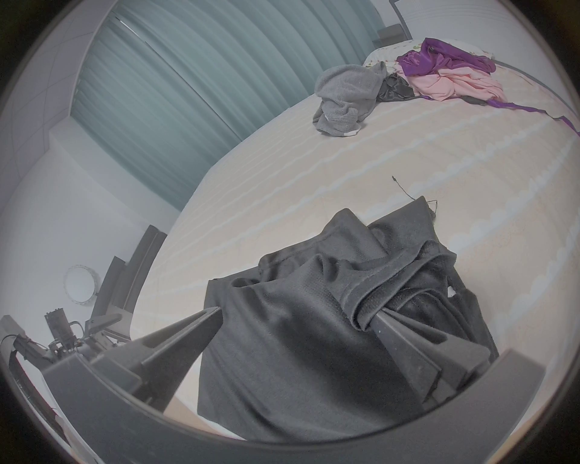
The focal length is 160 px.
point x=257, y=164 compared to point x=216, y=112, nearer:
point x=257, y=164
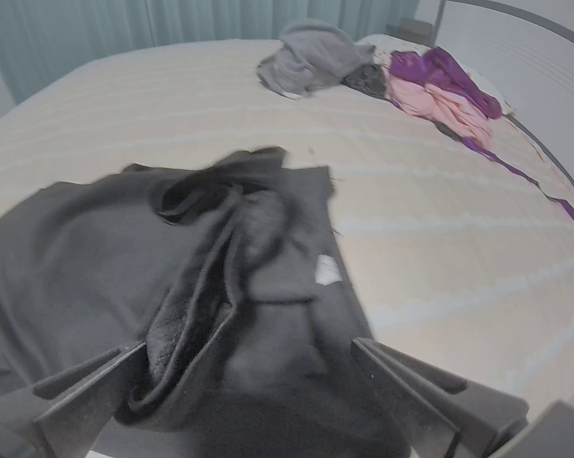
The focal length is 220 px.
point x=398, y=67 compared to point x=320, y=245, nearer:
point x=320, y=245
